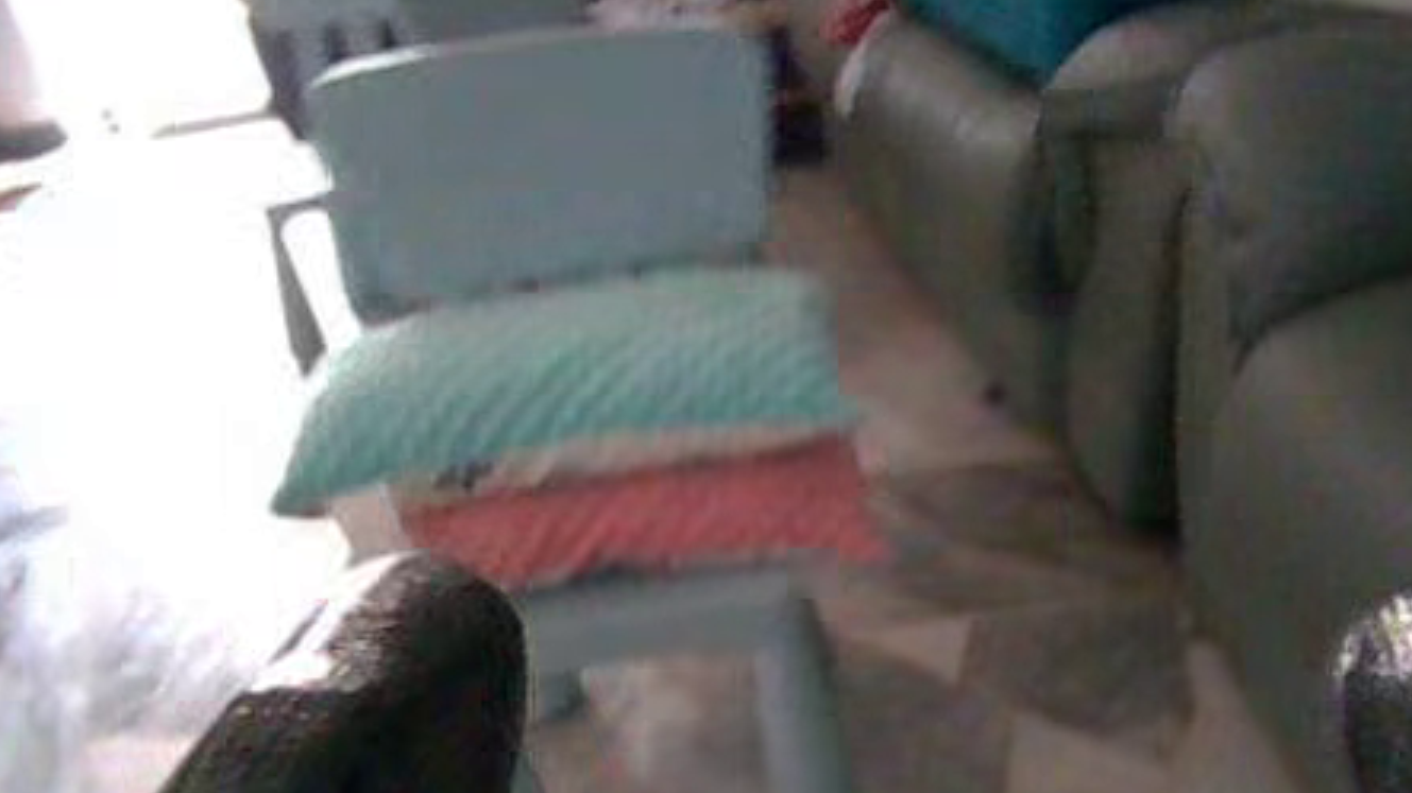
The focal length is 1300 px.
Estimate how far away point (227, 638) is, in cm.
153.7
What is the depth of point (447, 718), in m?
0.084
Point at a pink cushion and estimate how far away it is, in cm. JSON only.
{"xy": [792, 501], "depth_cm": 101.9}
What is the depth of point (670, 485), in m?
1.014
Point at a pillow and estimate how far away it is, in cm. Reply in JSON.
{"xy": [686, 364], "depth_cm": 98.0}
